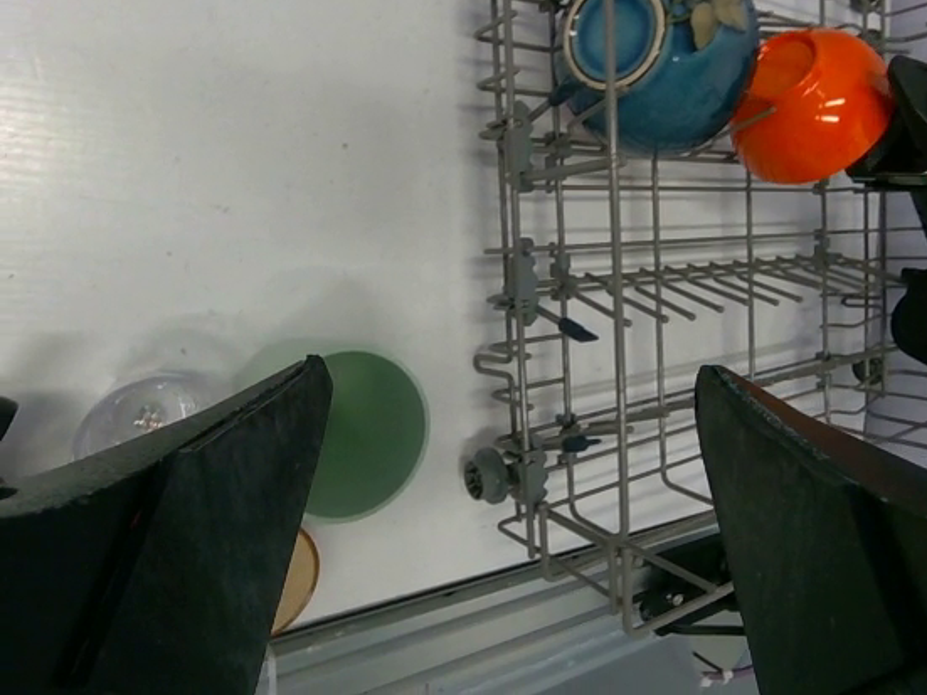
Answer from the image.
<question>Which thirds line would the blue bowl at (685, 24) have to cross the centre of the frame to reach: right or left?</question>
<answer>left</answer>
<question>If someone accidentally deleted half the image and the part of the rack at (682, 259) vanished, which half went, right or left?</question>
<answer>right</answer>
